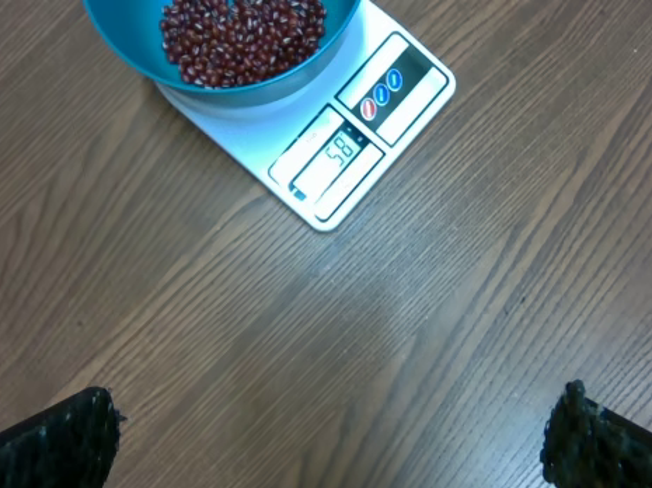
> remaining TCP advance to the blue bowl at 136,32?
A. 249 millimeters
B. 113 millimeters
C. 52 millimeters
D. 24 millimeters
A. 249 millimeters
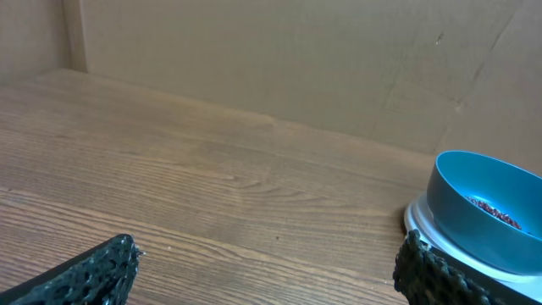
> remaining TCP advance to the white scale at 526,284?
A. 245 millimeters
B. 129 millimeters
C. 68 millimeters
B. 129 millimeters
